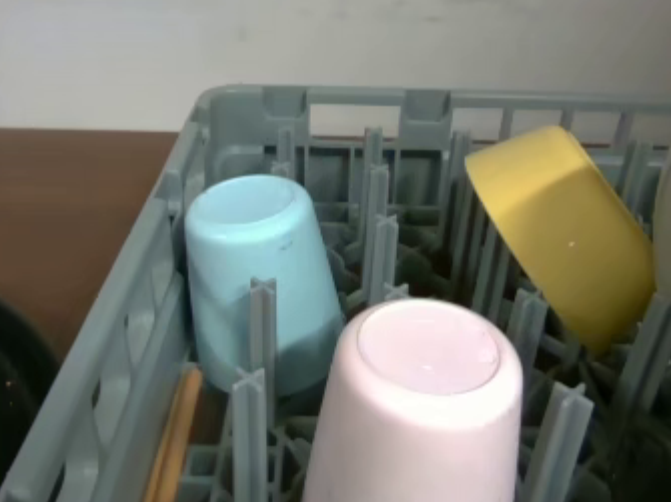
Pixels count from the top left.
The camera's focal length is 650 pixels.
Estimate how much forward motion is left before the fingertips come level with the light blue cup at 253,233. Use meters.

0.168 m

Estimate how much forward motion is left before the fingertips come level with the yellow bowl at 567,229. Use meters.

0.177 m

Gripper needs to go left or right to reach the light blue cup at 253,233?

left

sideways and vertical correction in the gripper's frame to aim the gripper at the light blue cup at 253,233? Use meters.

0.014 m left, 0.049 m down

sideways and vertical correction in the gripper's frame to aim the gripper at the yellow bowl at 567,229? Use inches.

4.7 in right, 2.0 in down

